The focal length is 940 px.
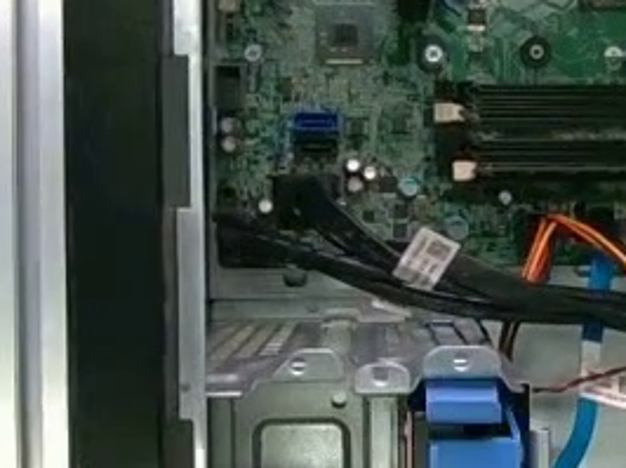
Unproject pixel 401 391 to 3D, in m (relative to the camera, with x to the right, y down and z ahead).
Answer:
(0.020, 0.035, 0.208)

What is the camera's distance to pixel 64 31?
0.636 ft

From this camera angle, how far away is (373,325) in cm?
30.0

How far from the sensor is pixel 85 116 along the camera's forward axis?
0.194 m

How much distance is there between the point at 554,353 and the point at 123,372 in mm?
177

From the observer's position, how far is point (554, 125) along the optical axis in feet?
1.105

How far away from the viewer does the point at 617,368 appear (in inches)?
12.03

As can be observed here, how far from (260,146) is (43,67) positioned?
0.305 feet

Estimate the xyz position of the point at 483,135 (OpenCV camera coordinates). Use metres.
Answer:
(0.063, -0.036, 0.337)

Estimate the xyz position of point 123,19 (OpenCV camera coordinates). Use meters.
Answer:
(-0.038, -0.043, 0.194)

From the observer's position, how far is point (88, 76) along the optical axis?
0.194m

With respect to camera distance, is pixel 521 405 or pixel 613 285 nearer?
pixel 521 405

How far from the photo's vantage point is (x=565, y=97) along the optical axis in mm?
337

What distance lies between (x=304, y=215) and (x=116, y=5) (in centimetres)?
12.2

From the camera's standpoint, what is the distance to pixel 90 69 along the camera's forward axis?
194 millimetres

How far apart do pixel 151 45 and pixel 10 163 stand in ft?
0.651

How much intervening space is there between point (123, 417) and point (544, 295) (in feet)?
0.464

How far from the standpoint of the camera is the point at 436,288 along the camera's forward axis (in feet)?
0.931

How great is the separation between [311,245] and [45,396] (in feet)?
0.458
